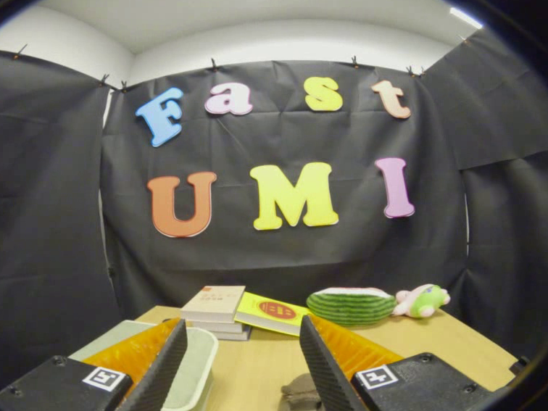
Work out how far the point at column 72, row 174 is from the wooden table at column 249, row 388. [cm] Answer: 121.7 cm
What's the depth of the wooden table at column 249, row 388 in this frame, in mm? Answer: 368 mm
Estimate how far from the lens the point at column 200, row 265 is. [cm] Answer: 98.2 cm
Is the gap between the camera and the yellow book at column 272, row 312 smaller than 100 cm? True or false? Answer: true
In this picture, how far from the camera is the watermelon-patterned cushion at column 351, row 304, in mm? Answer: 667 mm
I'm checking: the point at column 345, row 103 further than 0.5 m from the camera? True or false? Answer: true
